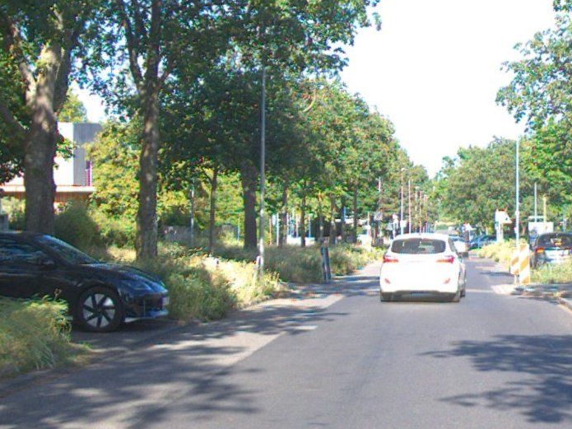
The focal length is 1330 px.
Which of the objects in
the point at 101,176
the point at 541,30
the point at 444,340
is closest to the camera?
the point at 444,340

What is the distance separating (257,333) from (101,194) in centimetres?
5197

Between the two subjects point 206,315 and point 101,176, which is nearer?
point 206,315

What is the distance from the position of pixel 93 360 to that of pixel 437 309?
10.9m

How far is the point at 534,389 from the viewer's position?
1307 cm

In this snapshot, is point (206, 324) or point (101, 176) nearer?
point (206, 324)

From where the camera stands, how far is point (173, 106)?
4128 cm

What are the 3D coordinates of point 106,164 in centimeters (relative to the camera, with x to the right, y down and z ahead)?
(-950, -256, 7365)

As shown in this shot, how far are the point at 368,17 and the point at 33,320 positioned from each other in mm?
19099

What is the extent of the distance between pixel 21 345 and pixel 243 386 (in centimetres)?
320

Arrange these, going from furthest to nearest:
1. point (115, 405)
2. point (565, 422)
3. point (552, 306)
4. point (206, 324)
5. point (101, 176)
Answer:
point (101, 176) > point (552, 306) > point (206, 324) > point (115, 405) > point (565, 422)

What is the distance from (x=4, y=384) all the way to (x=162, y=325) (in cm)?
851

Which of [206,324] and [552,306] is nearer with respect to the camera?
[206,324]

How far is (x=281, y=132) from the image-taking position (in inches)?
1691

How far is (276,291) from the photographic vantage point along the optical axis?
3432 centimetres

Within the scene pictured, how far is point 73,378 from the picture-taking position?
49.3 feet

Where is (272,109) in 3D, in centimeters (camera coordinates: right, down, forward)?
(-41, -310, 4178)

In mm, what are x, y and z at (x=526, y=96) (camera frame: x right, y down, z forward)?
(7627, -3582, 41811)

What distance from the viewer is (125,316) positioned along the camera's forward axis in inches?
841

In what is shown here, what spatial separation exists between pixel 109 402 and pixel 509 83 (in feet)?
104

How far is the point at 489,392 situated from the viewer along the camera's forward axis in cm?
1290

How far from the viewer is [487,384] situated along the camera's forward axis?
13477 mm

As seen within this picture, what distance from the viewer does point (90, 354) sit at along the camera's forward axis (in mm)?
17545
